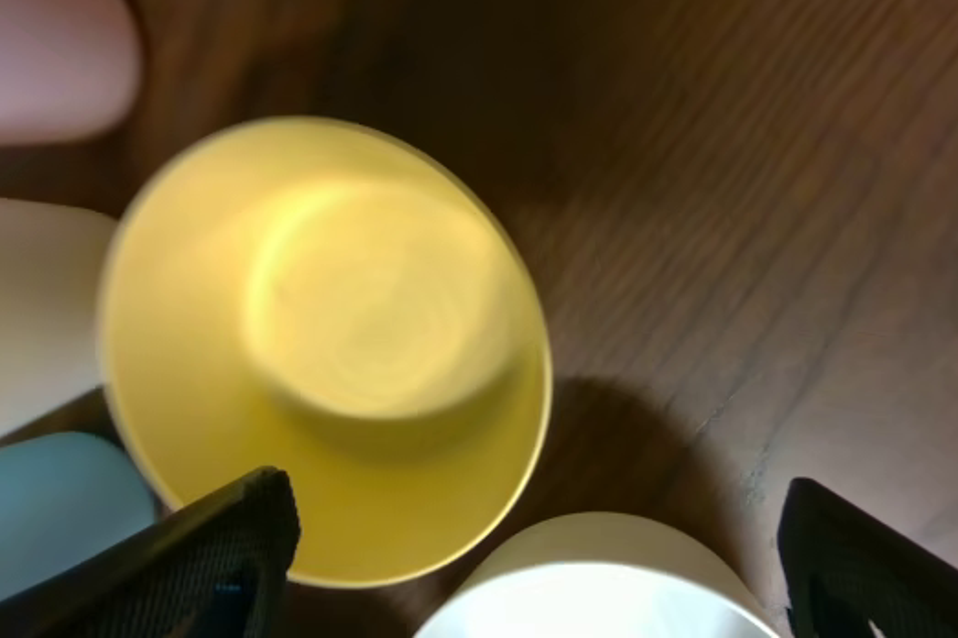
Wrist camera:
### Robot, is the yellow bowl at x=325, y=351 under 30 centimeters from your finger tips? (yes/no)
Yes.

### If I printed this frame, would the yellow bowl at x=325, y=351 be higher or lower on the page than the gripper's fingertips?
Higher.

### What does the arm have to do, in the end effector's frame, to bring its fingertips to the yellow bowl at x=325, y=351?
6.7 centimeters left, 2.3 centimeters down, 9.7 centimeters forward.

